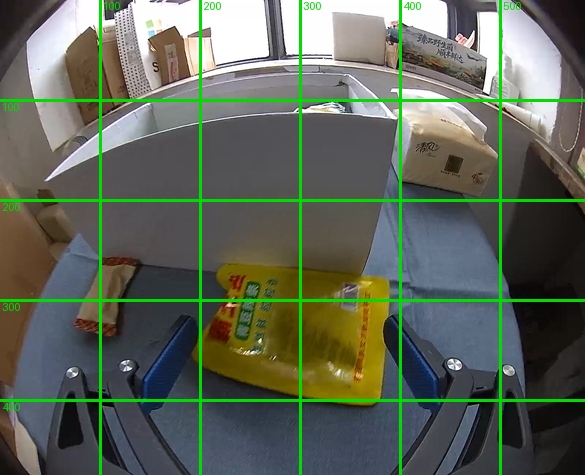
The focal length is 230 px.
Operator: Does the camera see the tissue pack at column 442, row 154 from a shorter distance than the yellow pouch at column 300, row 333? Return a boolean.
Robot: false
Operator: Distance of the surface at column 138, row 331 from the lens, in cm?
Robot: 14.5 cm
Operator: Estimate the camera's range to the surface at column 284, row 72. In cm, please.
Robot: 27.3 cm
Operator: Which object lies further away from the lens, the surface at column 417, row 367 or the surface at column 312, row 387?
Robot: the surface at column 312, row 387
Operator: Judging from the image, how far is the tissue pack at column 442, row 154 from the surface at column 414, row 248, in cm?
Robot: 13.0 cm
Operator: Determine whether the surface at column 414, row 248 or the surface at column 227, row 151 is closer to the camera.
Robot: the surface at column 227, row 151
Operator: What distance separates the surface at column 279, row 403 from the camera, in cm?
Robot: 11.3 cm
